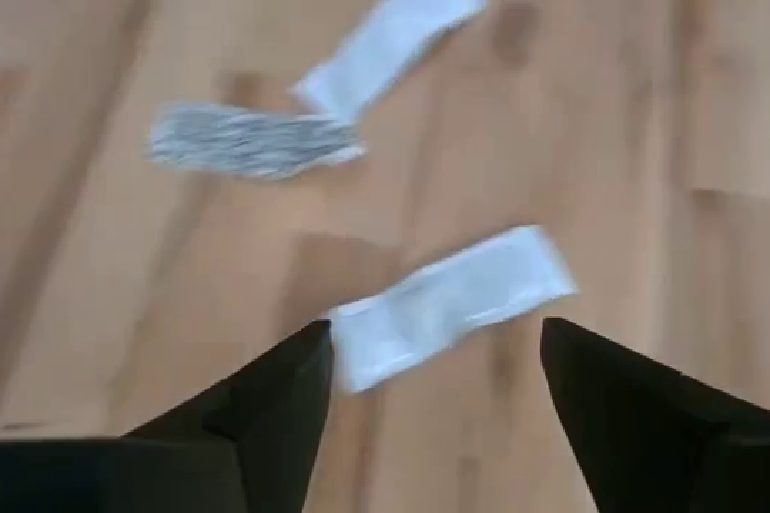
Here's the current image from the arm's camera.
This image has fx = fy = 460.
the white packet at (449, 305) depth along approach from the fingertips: 2 inches
